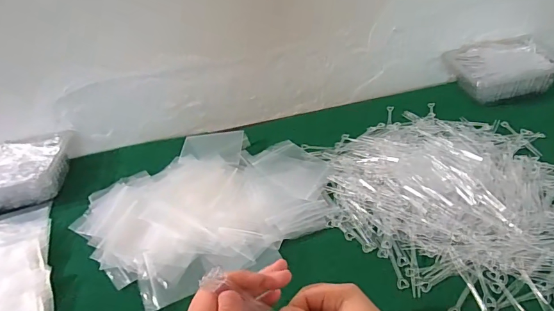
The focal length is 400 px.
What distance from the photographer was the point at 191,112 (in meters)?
0.696

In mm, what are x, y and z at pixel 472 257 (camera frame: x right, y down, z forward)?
(209, 110, 396)

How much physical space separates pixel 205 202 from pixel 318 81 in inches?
11.35

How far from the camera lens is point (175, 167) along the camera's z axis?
1.919 feet

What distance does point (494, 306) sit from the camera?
1.177ft

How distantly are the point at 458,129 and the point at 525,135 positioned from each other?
0.099m

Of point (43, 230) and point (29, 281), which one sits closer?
point (29, 281)

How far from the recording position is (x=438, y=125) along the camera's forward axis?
0.578 m

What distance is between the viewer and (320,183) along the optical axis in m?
0.539

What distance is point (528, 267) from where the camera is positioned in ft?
1.227

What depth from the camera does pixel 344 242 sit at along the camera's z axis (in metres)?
0.464

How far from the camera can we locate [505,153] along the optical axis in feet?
1.581

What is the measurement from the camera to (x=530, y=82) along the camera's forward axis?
0.573 m

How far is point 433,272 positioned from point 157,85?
1.650 ft

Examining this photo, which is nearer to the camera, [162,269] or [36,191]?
[162,269]

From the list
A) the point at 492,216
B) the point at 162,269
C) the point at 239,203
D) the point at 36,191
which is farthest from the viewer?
the point at 36,191

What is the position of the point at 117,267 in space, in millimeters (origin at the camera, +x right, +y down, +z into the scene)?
(-178, 130, 496)

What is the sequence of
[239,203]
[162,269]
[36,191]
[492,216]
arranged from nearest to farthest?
[492,216] < [162,269] < [239,203] < [36,191]

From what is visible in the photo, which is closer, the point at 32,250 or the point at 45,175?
the point at 32,250

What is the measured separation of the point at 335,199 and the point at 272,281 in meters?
0.226

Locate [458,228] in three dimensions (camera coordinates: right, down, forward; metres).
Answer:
(0.205, 0.083, 0.422)

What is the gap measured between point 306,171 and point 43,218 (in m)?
0.357

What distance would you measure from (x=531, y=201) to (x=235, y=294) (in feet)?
1.153
